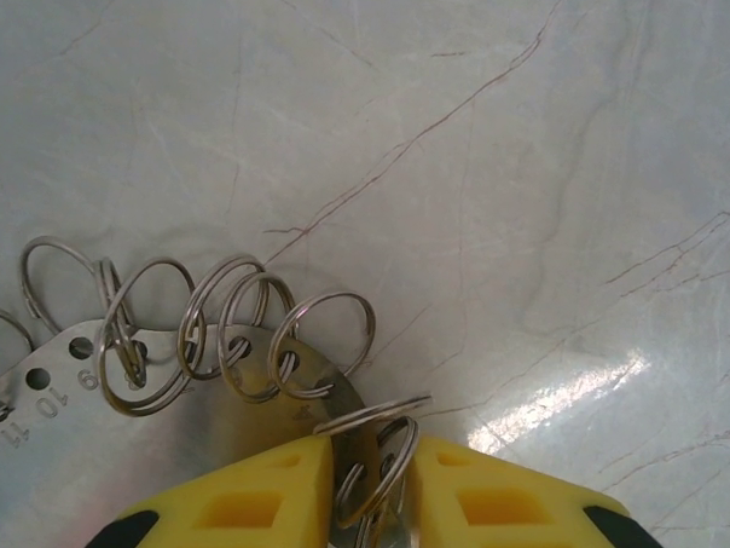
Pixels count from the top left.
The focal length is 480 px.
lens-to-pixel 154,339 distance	9.1 centimetres
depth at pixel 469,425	9.8 centimetres
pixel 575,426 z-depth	10.1 centimetres
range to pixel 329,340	9.4 centimetres
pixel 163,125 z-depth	8.9 centimetres
